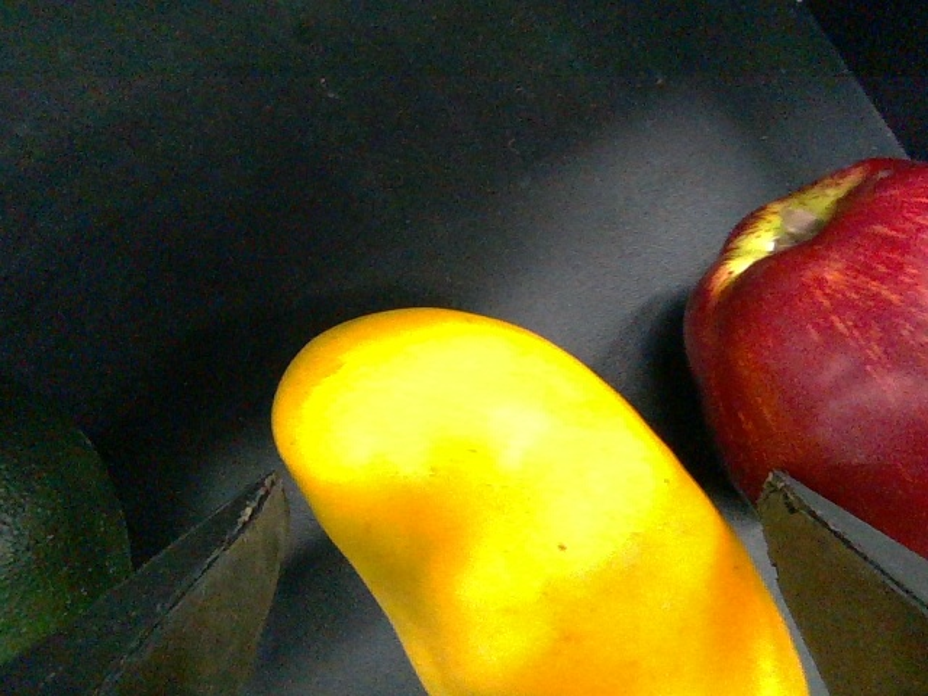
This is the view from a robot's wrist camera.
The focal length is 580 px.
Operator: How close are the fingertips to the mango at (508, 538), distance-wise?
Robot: 11 mm from the fingertips.
